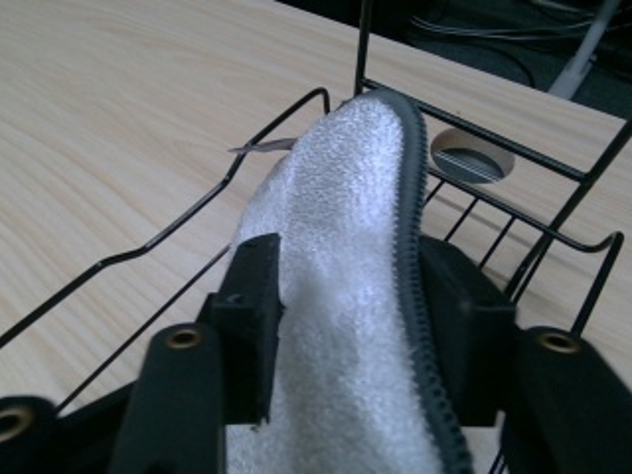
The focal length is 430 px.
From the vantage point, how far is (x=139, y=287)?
0.211m

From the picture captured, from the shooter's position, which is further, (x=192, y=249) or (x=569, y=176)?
(x=192, y=249)

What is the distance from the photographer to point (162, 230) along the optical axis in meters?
0.232

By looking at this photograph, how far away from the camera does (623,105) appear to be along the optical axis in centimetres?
126.8

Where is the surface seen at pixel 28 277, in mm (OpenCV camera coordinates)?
(-148, 21, 215)

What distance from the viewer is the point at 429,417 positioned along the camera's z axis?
74mm

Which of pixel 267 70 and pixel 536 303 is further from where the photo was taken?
pixel 267 70

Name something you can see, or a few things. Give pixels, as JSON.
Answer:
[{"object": "slipper", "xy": [348, 267]}]

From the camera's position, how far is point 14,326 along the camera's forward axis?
18.2 cm

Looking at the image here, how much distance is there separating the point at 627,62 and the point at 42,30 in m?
1.639

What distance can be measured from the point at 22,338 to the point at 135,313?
0.053 m

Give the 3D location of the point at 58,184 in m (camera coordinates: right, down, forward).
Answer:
(-0.155, -0.032, 0.252)

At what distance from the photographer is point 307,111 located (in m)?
0.287

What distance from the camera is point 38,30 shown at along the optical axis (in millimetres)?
358

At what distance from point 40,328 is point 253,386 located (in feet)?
0.573

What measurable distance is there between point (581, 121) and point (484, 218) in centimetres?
11.2

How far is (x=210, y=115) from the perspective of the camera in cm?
28.8

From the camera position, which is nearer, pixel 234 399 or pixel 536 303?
pixel 234 399
